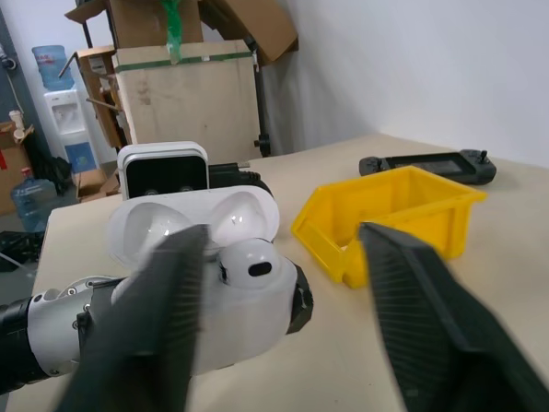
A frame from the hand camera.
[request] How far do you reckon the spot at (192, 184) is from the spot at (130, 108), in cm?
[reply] 92.7 cm.
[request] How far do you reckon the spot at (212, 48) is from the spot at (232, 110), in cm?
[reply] 18.6 cm.
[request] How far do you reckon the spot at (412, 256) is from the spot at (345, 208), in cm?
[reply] 39.4 cm.
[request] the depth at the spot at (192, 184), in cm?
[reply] 18.3 cm.
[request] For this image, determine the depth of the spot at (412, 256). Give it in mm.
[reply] 76 mm.
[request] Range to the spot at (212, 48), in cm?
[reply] 103.5 cm.
